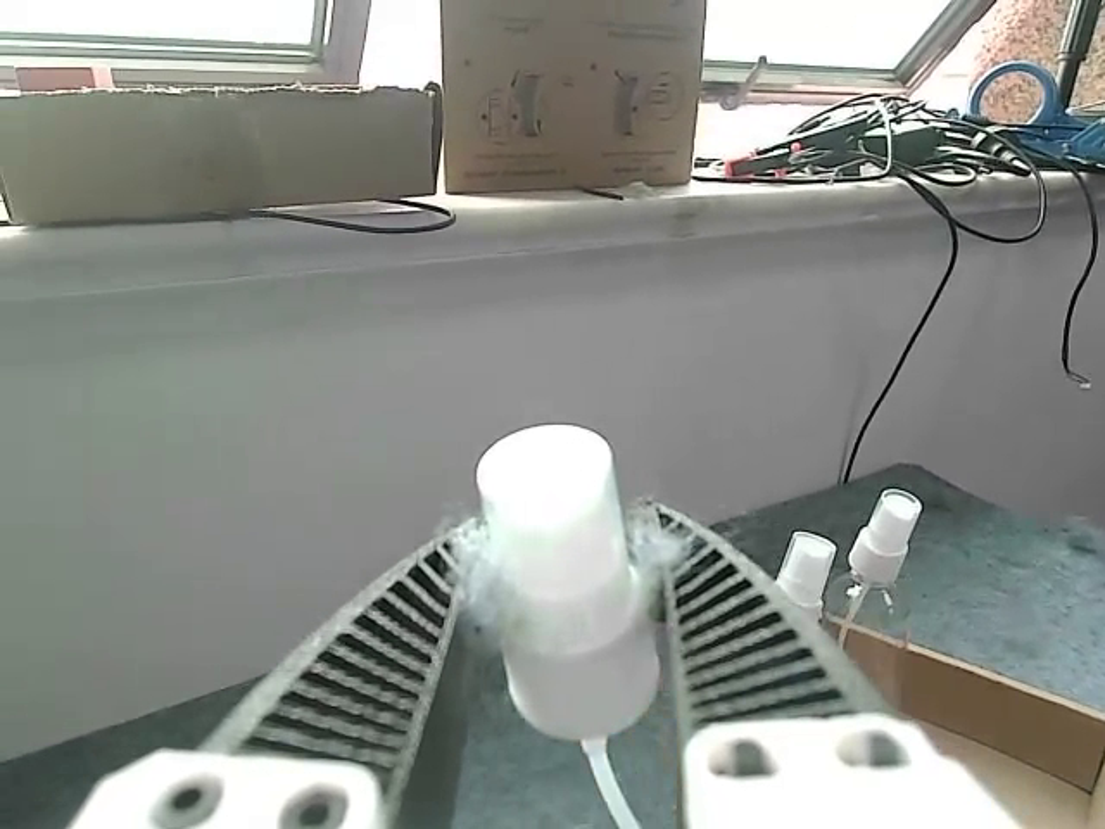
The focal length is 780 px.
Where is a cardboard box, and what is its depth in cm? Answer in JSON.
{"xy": [135, 154], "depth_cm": 33.1}
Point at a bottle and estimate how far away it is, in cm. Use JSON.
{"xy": [803, 574], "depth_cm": 31.7}
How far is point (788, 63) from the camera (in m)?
1.164
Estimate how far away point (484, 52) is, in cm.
46.0
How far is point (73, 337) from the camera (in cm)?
36.4
